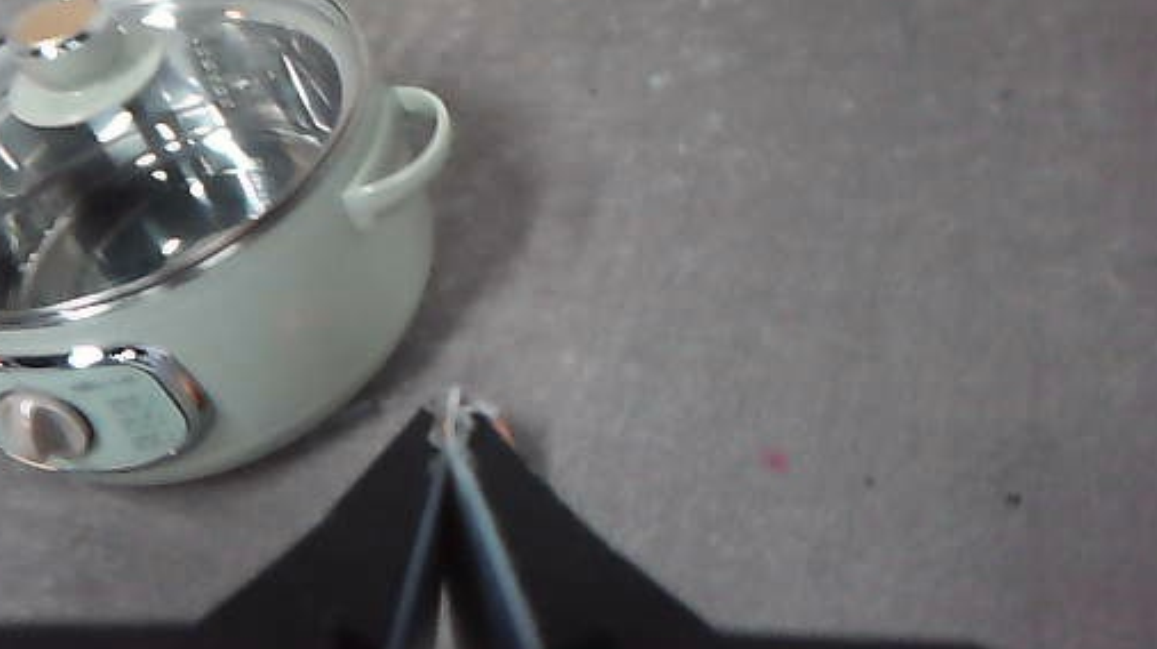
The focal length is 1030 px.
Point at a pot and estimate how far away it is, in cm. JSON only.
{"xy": [202, 293], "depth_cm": 39.2}
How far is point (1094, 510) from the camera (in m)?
0.392
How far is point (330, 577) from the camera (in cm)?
8.6
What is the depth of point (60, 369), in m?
0.391
